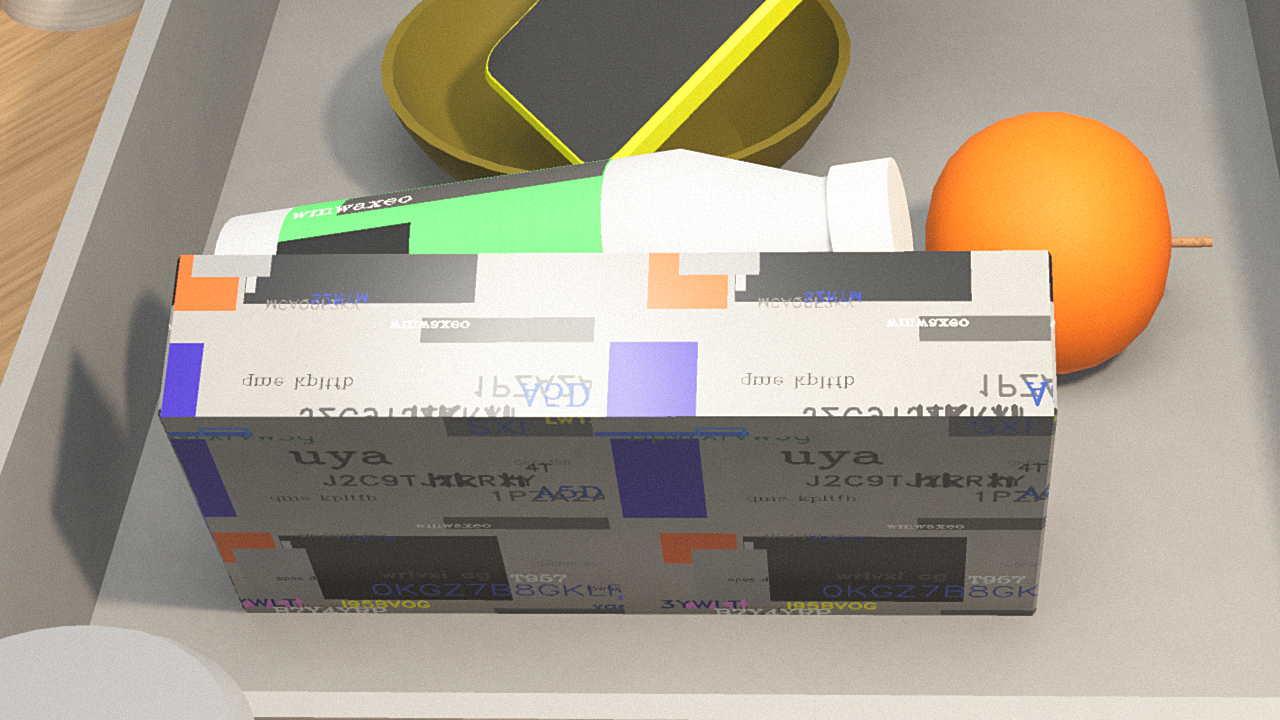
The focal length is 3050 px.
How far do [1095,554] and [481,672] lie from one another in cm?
14.3

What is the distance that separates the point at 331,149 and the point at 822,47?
0.14 metres

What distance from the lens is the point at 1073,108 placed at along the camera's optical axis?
2.785 feet

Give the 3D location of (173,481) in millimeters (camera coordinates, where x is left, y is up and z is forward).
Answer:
(112, -29, 735)

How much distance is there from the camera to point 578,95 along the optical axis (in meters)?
0.77

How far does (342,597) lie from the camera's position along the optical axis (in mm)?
686

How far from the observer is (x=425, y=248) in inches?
26.28

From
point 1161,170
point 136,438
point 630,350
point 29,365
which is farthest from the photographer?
point 1161,170

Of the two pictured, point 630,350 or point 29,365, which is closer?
point 630,350

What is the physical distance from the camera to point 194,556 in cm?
71.2

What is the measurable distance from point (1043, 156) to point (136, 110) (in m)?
0.22

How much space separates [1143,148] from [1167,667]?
0.683 ft

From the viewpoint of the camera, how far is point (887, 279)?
0.61 m

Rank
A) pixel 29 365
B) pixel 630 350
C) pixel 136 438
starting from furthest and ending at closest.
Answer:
pixel 136 438 > pixel 29 365 > pixel 630 350

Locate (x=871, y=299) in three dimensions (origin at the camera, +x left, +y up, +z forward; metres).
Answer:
(-0.047, 0.012, 0.613)

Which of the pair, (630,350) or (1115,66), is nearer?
(630,350)

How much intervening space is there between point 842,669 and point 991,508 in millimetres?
59

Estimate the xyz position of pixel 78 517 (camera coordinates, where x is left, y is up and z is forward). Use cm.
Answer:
(12.6, -3.5, 68.5)

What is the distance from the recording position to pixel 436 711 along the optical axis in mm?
561

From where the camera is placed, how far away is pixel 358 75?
0.88m

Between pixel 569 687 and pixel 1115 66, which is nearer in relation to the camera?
pixel 569 687

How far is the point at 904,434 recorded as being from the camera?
0.61m

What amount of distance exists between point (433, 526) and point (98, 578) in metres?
0.10
